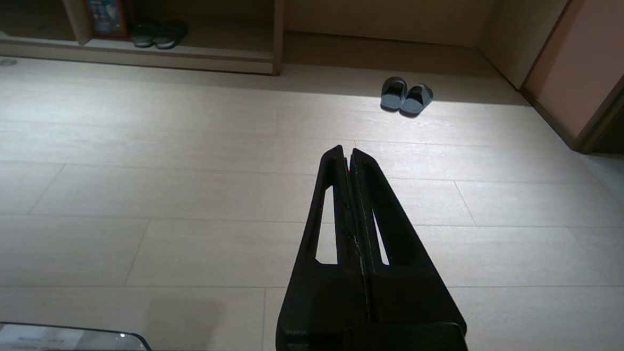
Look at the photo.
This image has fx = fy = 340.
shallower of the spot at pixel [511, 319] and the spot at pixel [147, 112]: spot at pixel [511, 319]
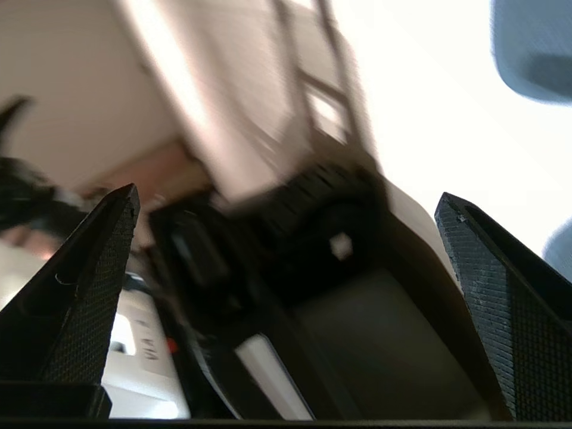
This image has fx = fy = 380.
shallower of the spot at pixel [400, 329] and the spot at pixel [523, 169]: spot at pixel [523, 169]
